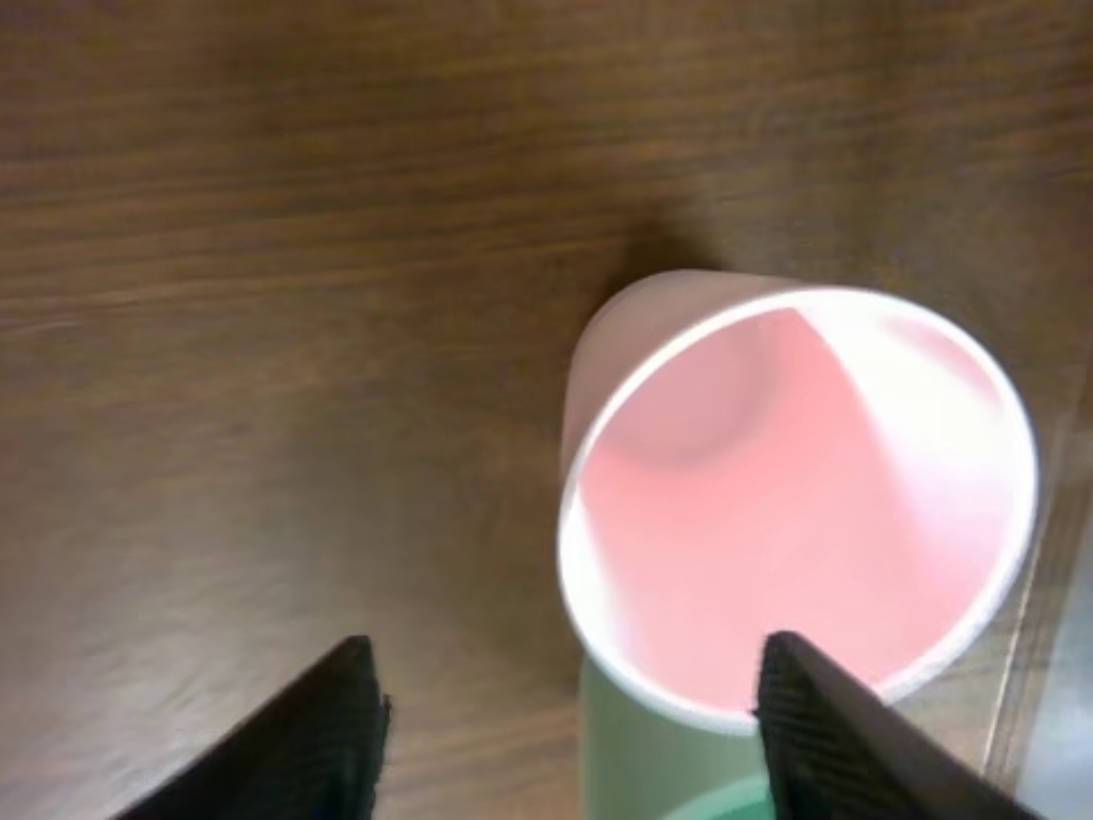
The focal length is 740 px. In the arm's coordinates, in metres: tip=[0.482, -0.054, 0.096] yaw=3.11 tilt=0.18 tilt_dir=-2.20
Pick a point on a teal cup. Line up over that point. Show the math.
Teal cup: pixel (679, 764)
Spot straight below the gripper: (536, 421)
Offset right in the image ≈ 0.023 m
Offset up in the image ≈ -0.044 m
Image right, in the arm's axes = (cos(yaw), sin(yaw)) = (cos(3.11), sin(3.11)) = (-1.000, 0.032)
Image up, in the arm's axes = (-sin(yaw), cos(yaw)) = (-0.032, -1.000)
Move = offset right × image right + offset up × image up = 0.023 × (-1.000, 0.032) + (-0.044) × (-0.032, -1.000) = (-0.022, 0.045) m
Target = tip + move = (0.482, -0.054) + (-0.022, 0.045) = (0.460, -0.009) m
Distance to move = √((-0.022)² + 0.045²) = 0.050 m
Already lined up (within 0.02 m)? 0.050 ≥ 0.02, so no
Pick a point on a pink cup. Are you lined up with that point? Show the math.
Pink cup: pixel (804, 493)
Spot straight below the gripper: (536, 421)
Offset right in the image ≈ 0.058 m
Offset up in the image ≈ -0.006 m
Image right, in the arm's axes = (cos(yaw), sin(yaw)) = (cos(3.11), sin(3.11)) = (-1.000, 0.032)
Image up, in the arm's axes = (-sin(yaw), cos(yaw)) = (-0.032, -1.000)
Move = offset right × image right + offset up × image up = 0.058 × (-1.000, 0.032) + (-0.006) × (-0.032, -1.000) = (-0.058, 0.008) m
Target = tip + move = (0.482, -0.054) + (-0.058, 0.008) = (0.424, -0.046) m
Distance to move = √((-0.058)² + 0.008²) = 0.059 m
Lined up (within 0.02 m)? 0.059 ≥ 0.02, so no
